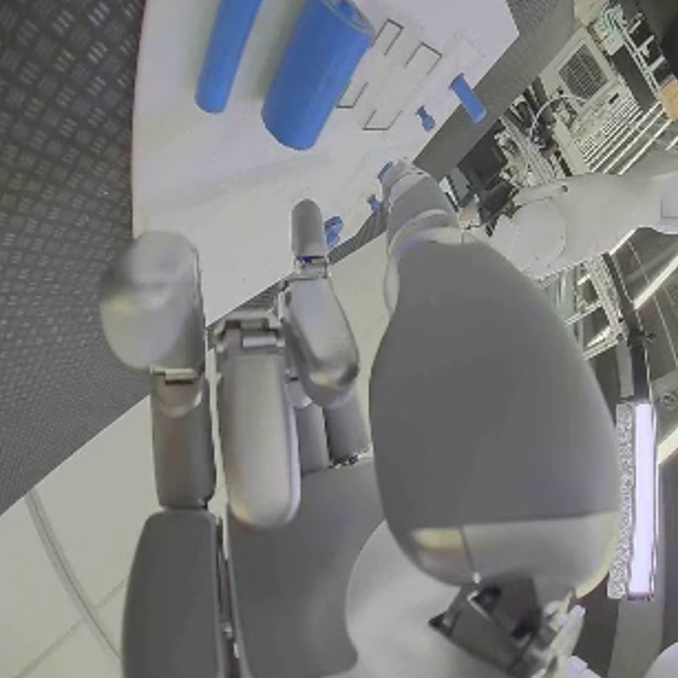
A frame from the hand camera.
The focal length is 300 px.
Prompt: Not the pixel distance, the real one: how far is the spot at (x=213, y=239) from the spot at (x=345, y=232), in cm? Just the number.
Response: 29.8

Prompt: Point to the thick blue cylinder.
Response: (x=316, y=69)

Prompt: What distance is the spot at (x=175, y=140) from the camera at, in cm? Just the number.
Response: 11.6

